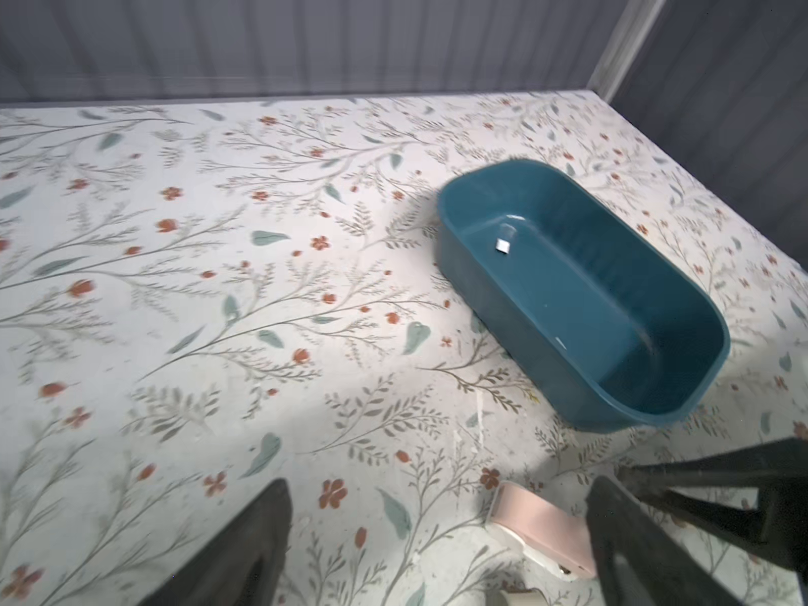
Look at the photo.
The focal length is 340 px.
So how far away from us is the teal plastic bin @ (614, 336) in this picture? ~32.9 centimetres
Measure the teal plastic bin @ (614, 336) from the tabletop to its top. ~6.7 centimetres
